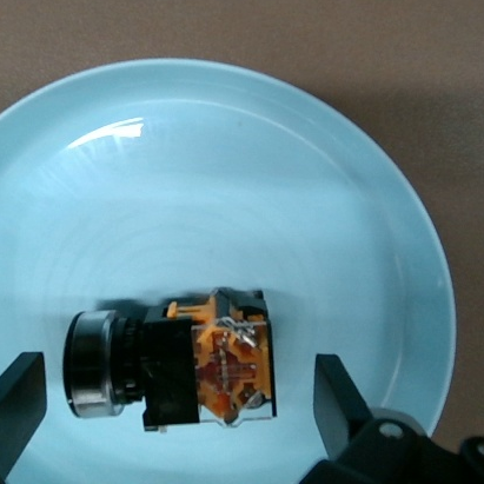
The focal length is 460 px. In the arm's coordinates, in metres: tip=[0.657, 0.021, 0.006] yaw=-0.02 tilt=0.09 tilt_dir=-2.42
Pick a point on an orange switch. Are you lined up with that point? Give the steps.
Orange switch: at (187, 364)
Where the gripper would land: (180, 378)
Offset right in the picture ~ 0.006 m
Offset up in the picture ~ 0.016 m
Picture right, in the arm's axes = (cos(yaw), sin(yaw)) = (cos(-0.02), sin(-0.02)) = (1.000, -0.020)
Picture up, in the arm's axes = (-sin(yaw), cos(yaw)) = (0.020, 1.000)
Move = offset right * picture right + offset up * picture up = 0.006 * (1.000, -0.020) + 0.016 * (0.020, 1.000) = (0.006, 0.016) m
New position = tip + move = (0.657, 0.021) + (0.006, 0.016) = (0.663, 0.037) m
Length of the move = sqrt(0.006**2 + 0.016**2) = 0.017 m
Lined up (within 0.02 m)? 0.017 < 0.02, so yes
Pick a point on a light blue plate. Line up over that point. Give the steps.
Light blue plate: at (180, 154)
Where the gripper would land: (180, 378)
Offset right in the picture ~ 0.002 m
Offset up in the picture ~ 0.080 m
Picture right, in the arm's axes = (cos(yaw), sin(yaw)) = (cos(-0.02), sin(-0.02)) = (1.000, -0.020)
Picture up, in the arm's axes = (-sin(yaw), cos(yaw)) = (0.020, 1.000)
Move = offset right * picture right + offset up * picture up = 0.002 * (1.000, -0.020) + 0.080 * (0.020, 1.000) = (0.004, 0.080) m
New position = tip + move = (0.657, 0.021) + (0.004, 0.080) = (0.661, 0.101) m
Length of the move = sqrt(0.004**2 + 0.080**2) = 0.080 m
Already lined up (within 0.02 m)? 0.080 >= 0.02, so no
